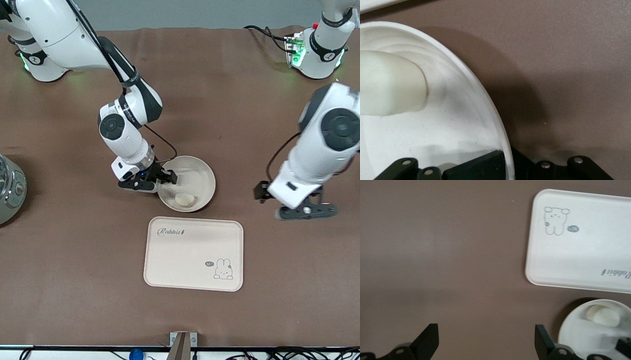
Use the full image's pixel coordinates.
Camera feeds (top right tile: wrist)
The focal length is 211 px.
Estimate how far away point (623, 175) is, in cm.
12.4
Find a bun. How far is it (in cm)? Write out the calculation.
Pixel: (382, 82)
Opposite edges: (385, 52), (385, 115)
Size in the image = 115 - 52 = 63 px
True size ≈ 4.0 cm
Distance = focal length × true size / size in the image = 211 × 4.0 / 63 = 13.4 cm
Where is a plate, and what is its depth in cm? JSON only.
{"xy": [469, 121], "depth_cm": 15.0}
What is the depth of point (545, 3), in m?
0.129
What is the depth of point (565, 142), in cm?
13.3
